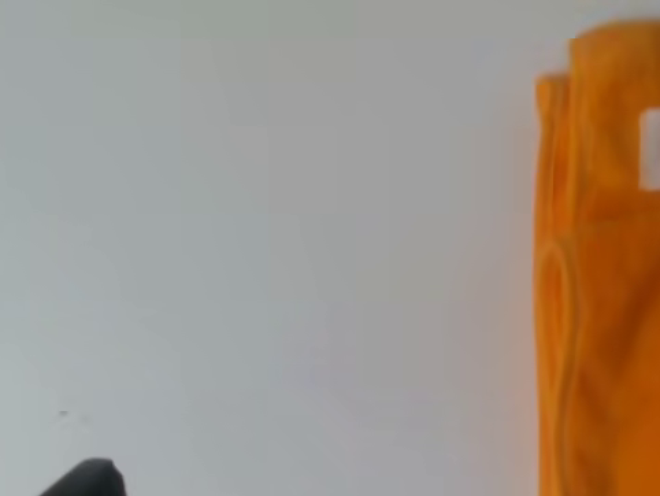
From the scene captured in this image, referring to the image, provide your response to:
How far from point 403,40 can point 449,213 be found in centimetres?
6.9

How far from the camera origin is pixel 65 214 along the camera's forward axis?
1.049 ft

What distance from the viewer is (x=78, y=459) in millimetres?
308

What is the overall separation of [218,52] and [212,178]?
0.049 metres

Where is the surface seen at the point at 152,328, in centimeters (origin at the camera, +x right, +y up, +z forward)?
(-6.6, -3.0, 31.4)

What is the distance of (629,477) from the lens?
11.03 inches

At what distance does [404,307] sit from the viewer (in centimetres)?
31.3

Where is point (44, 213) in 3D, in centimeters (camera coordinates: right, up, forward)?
(-10.8, 1.3, 32.0)

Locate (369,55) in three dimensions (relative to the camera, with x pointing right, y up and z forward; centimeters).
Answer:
(1.5, 7.4, 32.2)

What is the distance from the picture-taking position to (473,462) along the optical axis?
0.304 m

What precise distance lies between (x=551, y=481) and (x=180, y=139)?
186mm

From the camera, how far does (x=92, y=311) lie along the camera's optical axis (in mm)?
315

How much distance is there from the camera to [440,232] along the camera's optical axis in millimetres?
315

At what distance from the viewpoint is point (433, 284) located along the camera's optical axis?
313 millimetres

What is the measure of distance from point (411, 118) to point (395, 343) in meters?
0.086

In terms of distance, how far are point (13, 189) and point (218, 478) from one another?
13.3 centimetres

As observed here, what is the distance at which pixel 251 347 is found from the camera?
1.022 feet

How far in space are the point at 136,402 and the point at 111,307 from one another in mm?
37
